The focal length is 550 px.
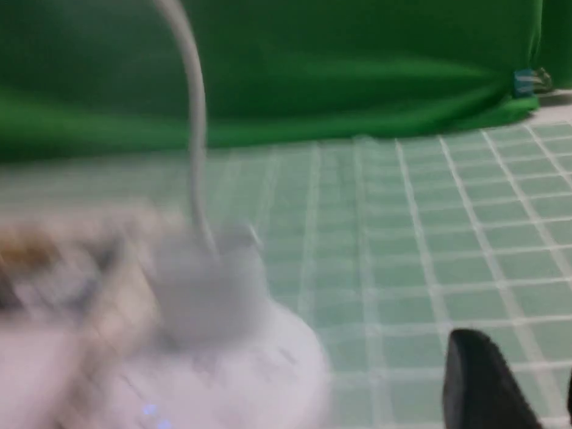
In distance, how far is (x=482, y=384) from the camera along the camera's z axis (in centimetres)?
8.9

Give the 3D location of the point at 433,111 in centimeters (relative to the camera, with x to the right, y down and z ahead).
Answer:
(17.1, -11.9, 63.2)

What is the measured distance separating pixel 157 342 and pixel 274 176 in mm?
278

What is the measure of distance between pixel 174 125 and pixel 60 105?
134 mm

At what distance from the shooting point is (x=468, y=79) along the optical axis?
2.040ft

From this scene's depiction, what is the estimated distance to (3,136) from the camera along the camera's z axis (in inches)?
26.95

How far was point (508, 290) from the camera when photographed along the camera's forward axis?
1.262 feet

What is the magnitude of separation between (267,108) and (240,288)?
0.370 meters

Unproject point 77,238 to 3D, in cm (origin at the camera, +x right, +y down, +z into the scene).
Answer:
(-17.7, 2.1, 48.9)

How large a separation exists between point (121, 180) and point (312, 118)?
23.0cm

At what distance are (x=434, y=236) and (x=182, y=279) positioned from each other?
0.749ft

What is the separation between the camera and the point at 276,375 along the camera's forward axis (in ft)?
1.042

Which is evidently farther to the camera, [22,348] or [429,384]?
[22,348]

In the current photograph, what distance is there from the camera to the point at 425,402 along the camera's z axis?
31.8 centimetres

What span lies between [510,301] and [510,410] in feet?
1.043

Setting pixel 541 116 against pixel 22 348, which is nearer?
pixel 22 348

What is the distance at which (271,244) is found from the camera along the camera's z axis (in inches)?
19.26

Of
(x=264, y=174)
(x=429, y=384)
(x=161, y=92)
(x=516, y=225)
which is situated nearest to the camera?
(x=429, y=384)

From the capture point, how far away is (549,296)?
0.372 metres

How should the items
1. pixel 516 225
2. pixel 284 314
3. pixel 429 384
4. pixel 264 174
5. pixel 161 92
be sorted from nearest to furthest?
pixel 429 384, pixel 284 314, pixel 516 225, pixel 264 174, pixel 161 92

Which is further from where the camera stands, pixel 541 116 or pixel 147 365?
pixel 541 116

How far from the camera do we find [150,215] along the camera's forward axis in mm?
506

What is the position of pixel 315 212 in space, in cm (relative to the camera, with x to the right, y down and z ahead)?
(2.8, -0.2, 52.4)
